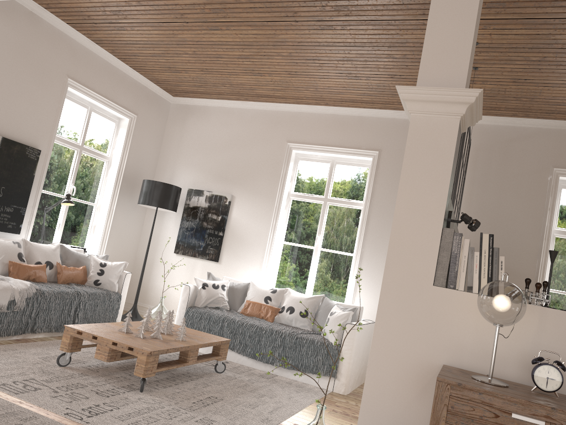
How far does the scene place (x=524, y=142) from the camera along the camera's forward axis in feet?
17.5

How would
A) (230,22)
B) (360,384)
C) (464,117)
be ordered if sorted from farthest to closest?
(360,384) > (230,22) > (464,117)

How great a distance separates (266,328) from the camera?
4.80 meters

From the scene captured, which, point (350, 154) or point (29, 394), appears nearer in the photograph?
point (29, 394)

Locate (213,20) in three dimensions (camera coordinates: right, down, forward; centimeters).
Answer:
(-64, -175, 448)

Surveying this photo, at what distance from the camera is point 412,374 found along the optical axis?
2204mm

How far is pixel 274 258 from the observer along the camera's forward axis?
632 centimetres

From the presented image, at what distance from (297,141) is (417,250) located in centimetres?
419

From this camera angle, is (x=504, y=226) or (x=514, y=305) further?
(x=504, y=226)

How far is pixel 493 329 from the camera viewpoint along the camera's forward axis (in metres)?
2.11

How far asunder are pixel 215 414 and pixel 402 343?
1547 mm

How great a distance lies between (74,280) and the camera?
16.3 feet

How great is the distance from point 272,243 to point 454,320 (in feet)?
13.6

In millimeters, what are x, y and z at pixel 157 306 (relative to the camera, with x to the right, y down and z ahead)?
(-1498, 1121, 5865)

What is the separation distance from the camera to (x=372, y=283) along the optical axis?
5.65 m

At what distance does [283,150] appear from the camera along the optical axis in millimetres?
6356

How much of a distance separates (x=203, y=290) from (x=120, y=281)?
0.90 metres

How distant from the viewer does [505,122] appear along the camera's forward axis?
17.7 ft

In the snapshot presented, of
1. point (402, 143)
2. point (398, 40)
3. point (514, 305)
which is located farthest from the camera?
point (402, 143)

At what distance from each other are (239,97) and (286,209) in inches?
63.7

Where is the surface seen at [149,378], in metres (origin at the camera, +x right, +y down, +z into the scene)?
(-1.01, 1.26, 3.71)

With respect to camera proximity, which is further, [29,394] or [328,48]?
[328,48]

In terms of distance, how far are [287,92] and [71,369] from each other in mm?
3865
